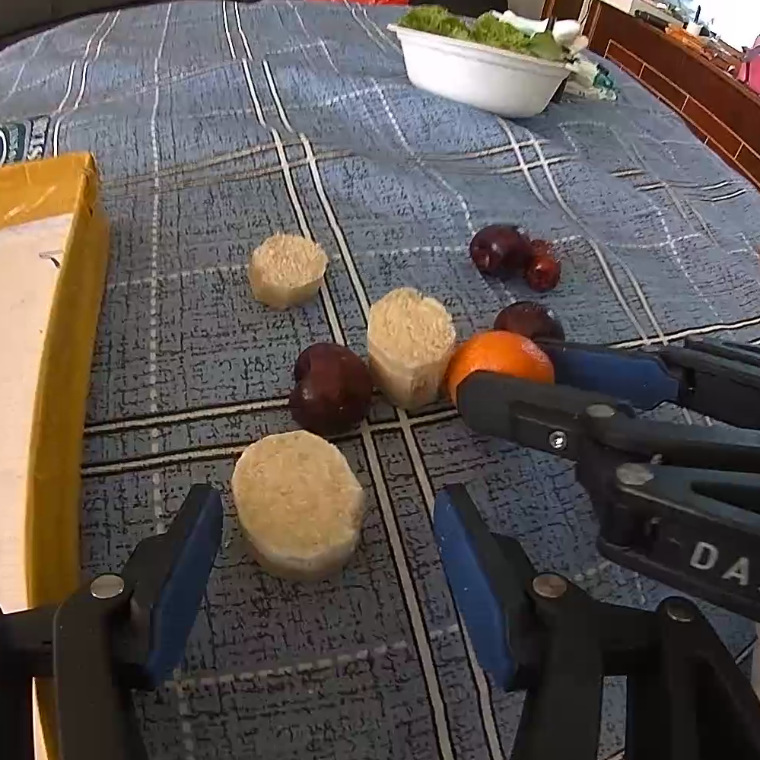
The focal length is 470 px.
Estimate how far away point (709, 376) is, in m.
0.114
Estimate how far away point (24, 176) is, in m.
0.177
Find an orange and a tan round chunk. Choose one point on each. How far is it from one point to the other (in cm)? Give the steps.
Orange: at (502, 351), depth ~ 14.1 cm
Tan round chunk: at (299, 499), depth ~ 11.4 cm
Gap in the image plane ~ 7.3 cm
Depth gap = 14.1 - 11.4 = 2.7 cm
Total distance = sqrt(gap in the image plane**2 + depth gap**2) = sqrt(7.3**2 + 2.7**2) = 7.8 cm
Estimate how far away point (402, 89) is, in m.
0.282
